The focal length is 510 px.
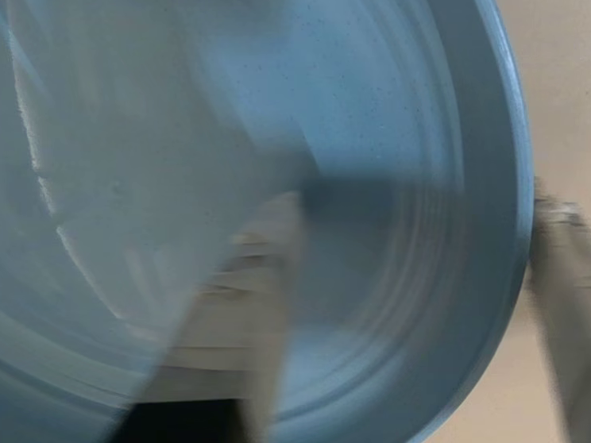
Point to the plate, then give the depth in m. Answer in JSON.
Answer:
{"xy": [179, 147], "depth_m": 0.169}

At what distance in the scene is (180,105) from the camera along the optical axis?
6.47 inches

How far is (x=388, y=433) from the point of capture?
13.8 centimetres

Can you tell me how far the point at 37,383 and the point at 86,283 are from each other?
38mm

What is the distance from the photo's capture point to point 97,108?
17.2 centimetres

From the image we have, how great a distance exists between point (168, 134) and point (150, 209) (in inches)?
1.05

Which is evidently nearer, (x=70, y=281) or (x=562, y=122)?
(x=562, y=122)

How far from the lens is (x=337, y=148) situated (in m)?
0.148

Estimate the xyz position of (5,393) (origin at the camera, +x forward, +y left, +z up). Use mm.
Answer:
(183, 96, -58)

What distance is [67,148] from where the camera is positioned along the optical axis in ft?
0.589

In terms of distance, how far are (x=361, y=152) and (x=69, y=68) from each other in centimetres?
9.5

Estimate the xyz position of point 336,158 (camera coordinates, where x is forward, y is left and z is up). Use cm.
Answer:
(14.9, -1.2, 1.8)

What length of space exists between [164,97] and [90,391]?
104 millimetres

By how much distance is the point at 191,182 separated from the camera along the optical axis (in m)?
0.171

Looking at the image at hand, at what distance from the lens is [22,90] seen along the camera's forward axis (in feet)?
0.572

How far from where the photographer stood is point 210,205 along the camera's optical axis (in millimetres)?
169
